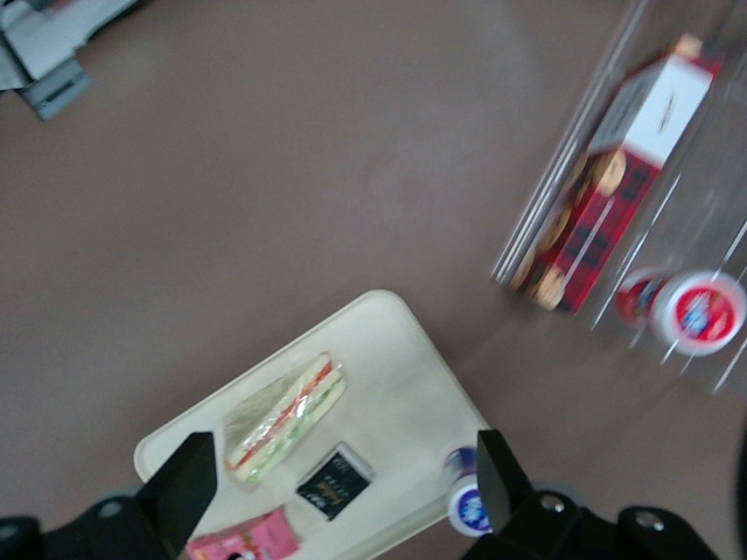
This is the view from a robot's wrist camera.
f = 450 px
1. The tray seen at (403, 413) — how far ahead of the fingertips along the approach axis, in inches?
13.6 in.
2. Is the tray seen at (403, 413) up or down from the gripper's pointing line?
Down.
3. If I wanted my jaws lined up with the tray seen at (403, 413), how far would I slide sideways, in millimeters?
Right: 36 mm.
